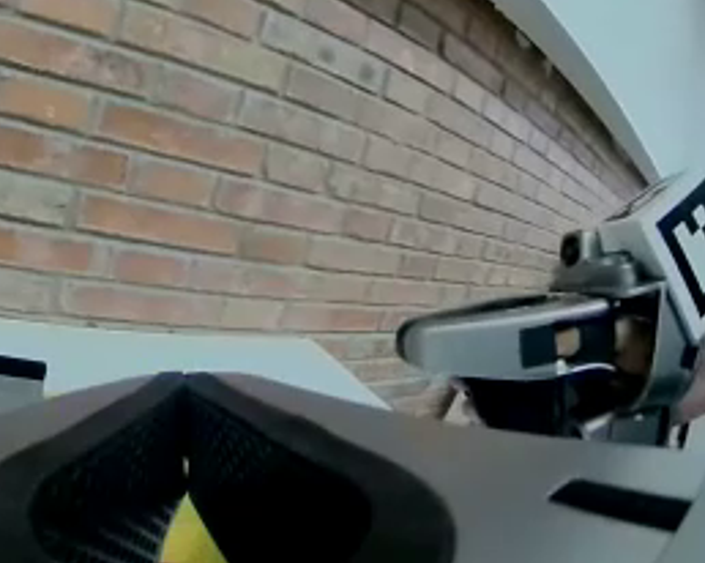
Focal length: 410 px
checking depth order, the surface at [416, 181] or the surface at [56, 348] nearer the camera? -> the surface at [56, 348]
Does the surface at [383, 66] sit beyond the 90 centimeters mark from the camera? Return a boolean. -> false
What's the range from the camera to the surface at [28, 176]? [cm] -> 34.2 centimeters
closer to camera: the surface at [263, 269] or the surface at [263, 430]? -> the surface at [263, 430]
What distance is the surface at [47, 181] from the camera at? [cm] -> 36.0 centimeters
distance the surface at [416, 181] and the surface at [56, 348]
[cm] -> 65.0 centimeters
Could you work out the distance between the surface at [263, 430] and the surface at [28, 176]? [cm] -> 44.2 centimeters
